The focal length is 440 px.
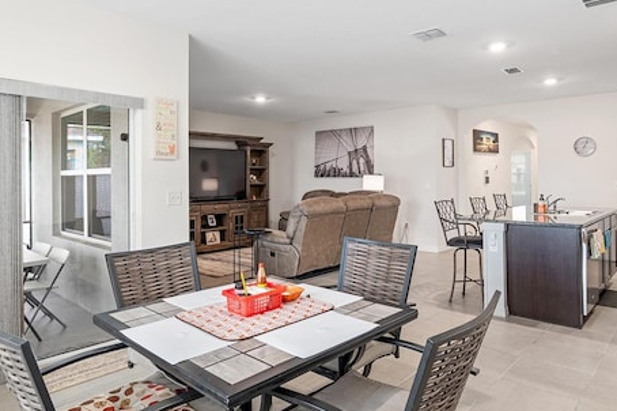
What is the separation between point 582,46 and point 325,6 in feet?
8.87

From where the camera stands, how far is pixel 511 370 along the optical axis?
9.77 feet

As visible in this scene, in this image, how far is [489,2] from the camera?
10.2ft

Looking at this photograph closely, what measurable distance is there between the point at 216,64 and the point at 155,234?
2.21 m

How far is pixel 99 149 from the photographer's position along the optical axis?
11.9 feet

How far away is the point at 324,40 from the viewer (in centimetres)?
402

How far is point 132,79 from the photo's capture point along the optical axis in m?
3.46

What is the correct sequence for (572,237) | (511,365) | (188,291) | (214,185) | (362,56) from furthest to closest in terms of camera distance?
(214,185), (362,56), (572,237), (511,365), (188,291)

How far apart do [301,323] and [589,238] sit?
3.23 meters

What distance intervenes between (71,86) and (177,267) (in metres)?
1.67

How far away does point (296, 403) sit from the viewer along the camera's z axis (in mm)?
1460

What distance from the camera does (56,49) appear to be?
307 centimetres

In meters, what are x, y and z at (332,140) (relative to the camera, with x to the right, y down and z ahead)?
(0.51, -1.36, 9.02)

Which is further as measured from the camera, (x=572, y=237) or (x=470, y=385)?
(x=572, y=237)

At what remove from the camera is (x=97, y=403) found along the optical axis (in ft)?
5.44

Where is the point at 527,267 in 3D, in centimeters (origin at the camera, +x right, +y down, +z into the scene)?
(201, 56, 393)

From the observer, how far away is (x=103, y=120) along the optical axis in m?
3.55

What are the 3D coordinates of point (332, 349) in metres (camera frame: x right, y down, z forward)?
(0.09, 0.50, 1.54)

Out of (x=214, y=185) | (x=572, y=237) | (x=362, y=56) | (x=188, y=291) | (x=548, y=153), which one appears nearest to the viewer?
(x=188, y=291)

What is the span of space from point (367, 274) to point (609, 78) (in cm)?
501

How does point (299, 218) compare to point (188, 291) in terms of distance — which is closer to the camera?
point (188, 291)

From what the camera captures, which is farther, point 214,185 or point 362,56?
point 214,185

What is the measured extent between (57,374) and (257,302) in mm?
1984
